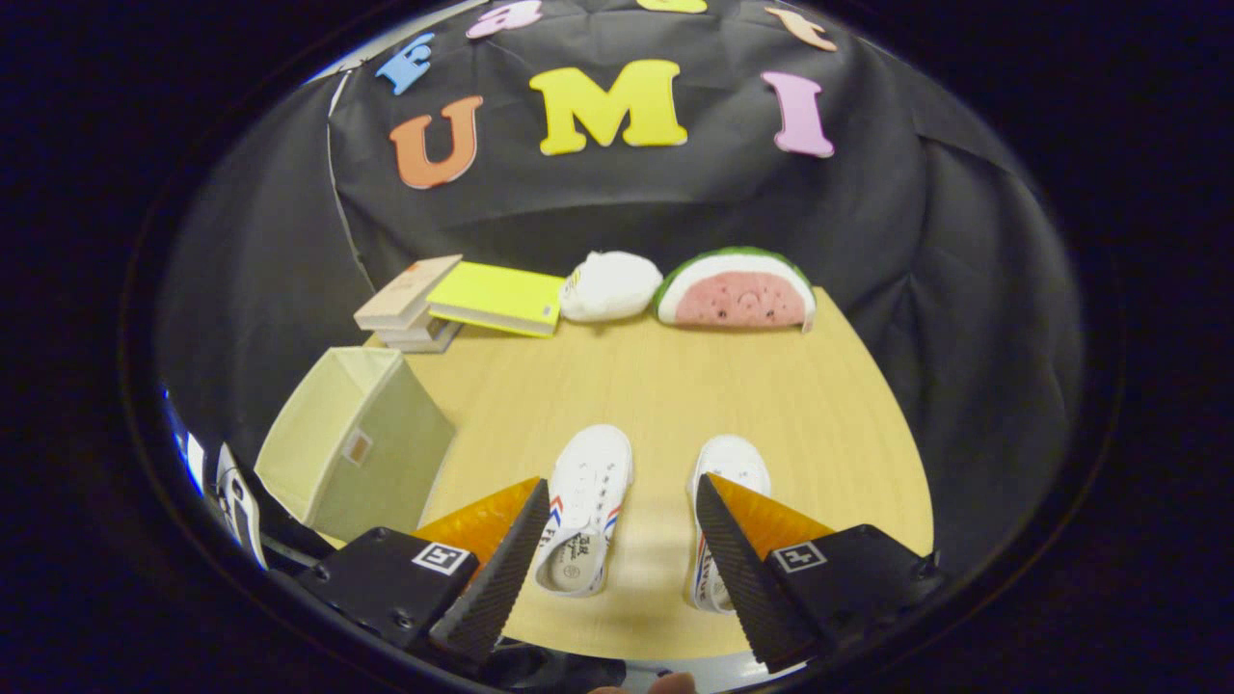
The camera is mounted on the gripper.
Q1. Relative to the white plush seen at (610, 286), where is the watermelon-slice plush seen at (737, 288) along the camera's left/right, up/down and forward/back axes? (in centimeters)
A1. 20.6 cm right; 0.9 cm down; 4.3 cm back

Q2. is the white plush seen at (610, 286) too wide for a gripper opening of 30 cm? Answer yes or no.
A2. No

